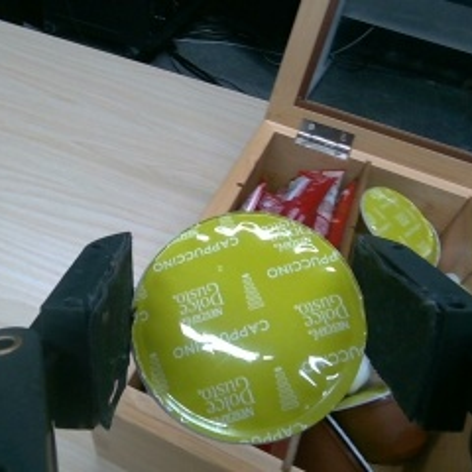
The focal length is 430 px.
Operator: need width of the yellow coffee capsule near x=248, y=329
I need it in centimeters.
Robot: 4.4 cm
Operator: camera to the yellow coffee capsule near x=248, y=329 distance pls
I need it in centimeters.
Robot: 8.0 cm
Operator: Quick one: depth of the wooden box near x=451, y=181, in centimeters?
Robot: 28.9 cm
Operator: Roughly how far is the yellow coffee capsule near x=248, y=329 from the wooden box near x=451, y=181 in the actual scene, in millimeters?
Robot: 269 mm
